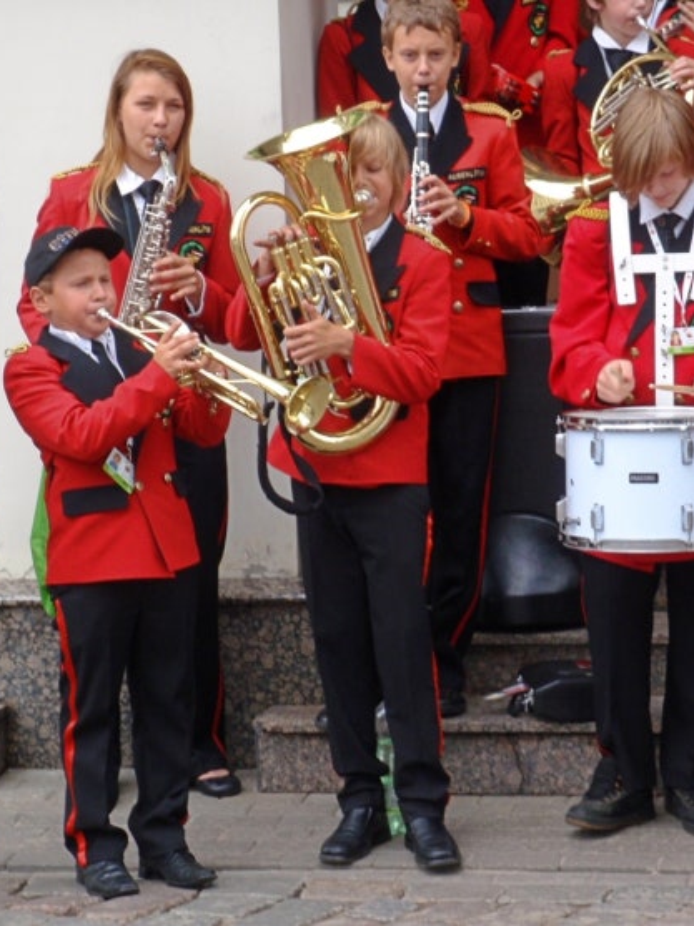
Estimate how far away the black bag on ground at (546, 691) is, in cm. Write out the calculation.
Edges: (508, 702), (594, 702)
Physical span: about 23.4 cm
Span in the image = 594 - 508 = 86 px
Focal length: about 4930 px
Distance = focal length * physical span / span in the image = 4930 * 23.4 / 86 = 1341.4 cm
